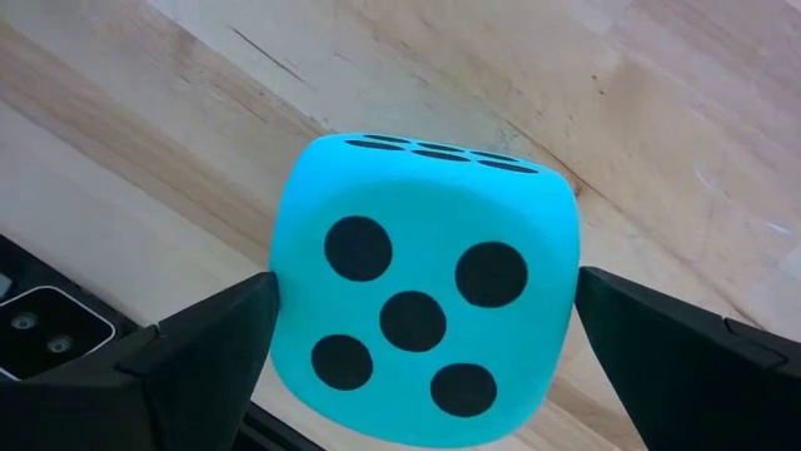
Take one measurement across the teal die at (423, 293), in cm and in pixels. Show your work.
Actual size ≈ 7.9 cm
Edges: (270, 267), (569, 319)
Size in pixels = √((569 - 270)² + (319 - 267)²) = 303 px
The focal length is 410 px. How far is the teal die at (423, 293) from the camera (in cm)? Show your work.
Distance = focal length · actual size / size in pixels = 410 · 7.9 / 303 = 10.7 cm
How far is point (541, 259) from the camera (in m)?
0.102
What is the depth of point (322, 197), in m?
0.104
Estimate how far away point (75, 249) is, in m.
0.206
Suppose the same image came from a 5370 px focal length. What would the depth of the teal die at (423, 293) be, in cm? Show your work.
Distance = focal length · actual size / size in pixels = 5370 · 7.9 / 303 = 140.0 cm
